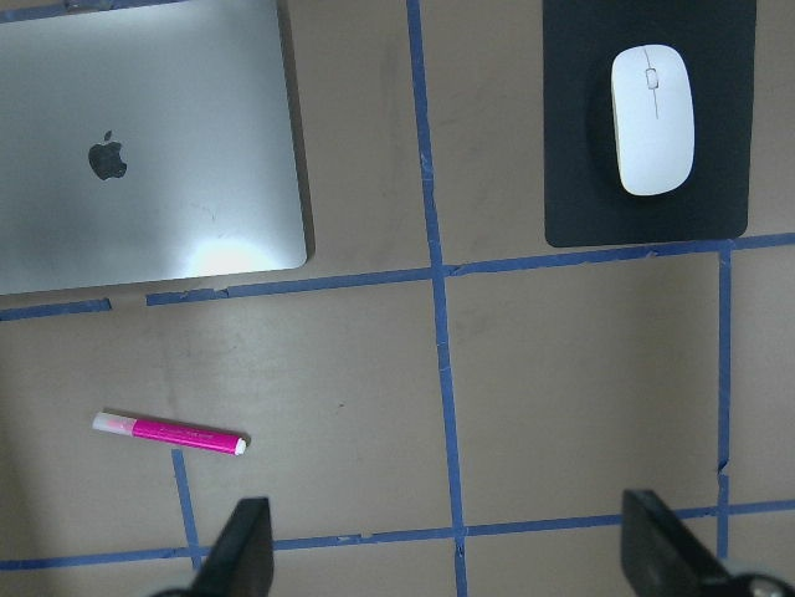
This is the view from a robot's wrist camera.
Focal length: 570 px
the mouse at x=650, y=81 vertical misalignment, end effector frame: 7.7 inches up.
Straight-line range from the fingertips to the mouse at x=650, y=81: 15.5 inches.
